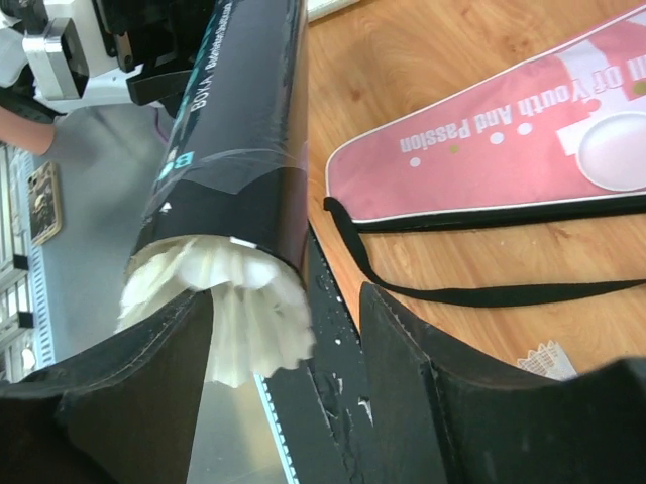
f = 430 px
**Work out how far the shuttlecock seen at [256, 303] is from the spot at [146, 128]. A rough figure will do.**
60 cm

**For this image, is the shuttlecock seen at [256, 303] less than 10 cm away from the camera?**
no

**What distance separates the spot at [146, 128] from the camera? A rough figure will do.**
66 cm

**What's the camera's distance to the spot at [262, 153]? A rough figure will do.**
16 cm

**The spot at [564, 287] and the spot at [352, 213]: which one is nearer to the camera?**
the spot at [564, 287]

